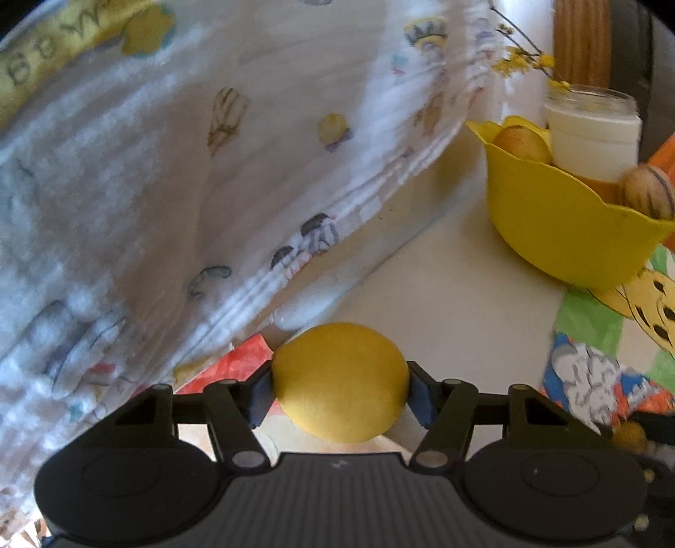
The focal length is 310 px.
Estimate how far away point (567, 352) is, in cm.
16.5
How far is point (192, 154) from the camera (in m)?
0.069
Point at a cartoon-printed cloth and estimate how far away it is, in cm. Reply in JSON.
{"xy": [186, 151], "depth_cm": 6.6}
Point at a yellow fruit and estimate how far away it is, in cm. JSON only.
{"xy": [341, 377], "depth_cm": 11.7}
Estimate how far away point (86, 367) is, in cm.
6.5
